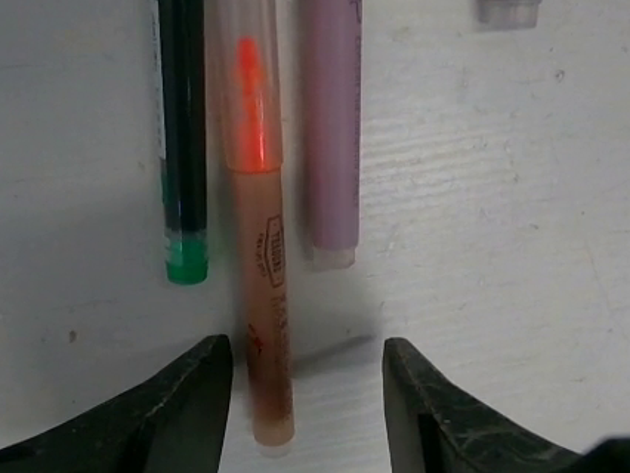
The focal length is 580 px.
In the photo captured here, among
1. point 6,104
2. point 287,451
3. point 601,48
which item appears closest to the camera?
point 6,104

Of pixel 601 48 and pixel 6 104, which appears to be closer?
pixel 6 104

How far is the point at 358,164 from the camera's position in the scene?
0.434 ft

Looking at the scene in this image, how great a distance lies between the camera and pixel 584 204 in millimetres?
154

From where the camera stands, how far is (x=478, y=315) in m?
0.161

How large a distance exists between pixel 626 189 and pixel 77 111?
137 millimetres

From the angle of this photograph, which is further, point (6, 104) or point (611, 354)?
point (611, 354)

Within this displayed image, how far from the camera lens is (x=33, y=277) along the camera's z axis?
0.131 metres

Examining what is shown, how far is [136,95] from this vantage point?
0.400 feet

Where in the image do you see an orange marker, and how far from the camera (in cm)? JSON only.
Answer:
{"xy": [261, 263], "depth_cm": 13.4}

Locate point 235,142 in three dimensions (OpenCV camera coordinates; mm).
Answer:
(-16, -19, 123)

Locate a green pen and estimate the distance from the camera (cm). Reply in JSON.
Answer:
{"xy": [178, 101], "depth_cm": 11.7}

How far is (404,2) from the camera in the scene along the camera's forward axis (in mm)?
126

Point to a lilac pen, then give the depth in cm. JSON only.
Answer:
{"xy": [333, 87], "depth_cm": 12.4}

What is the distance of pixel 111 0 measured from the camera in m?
0.115

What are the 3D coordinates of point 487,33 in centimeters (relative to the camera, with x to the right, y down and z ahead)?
(3.8, -4.5, 13.1)

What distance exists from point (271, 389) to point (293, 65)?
7.8 cm

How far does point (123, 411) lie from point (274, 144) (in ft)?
0.200

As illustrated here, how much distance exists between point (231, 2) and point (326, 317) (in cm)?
7.7

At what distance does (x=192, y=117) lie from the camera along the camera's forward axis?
0.119 metres
